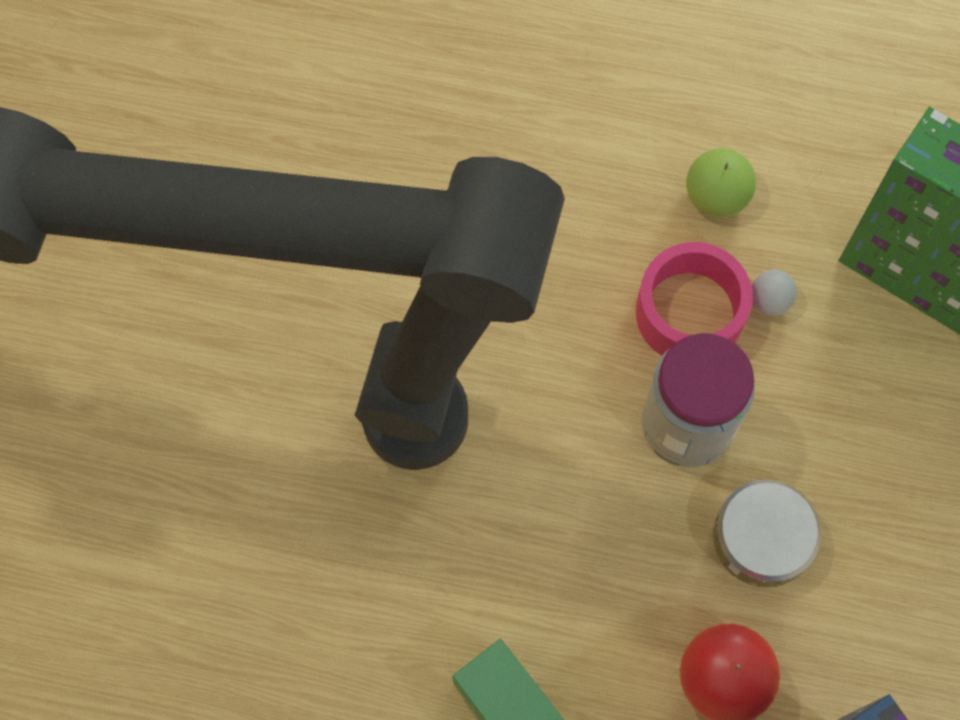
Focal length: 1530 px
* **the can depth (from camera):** 124 centimetres
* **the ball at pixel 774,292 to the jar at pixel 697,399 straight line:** 17 centimetres
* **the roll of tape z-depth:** 134 centimetres
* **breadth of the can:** 8 centimetres
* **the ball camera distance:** 131 centimetres
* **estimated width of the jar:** 8 centimetres
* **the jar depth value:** 118 centimetres
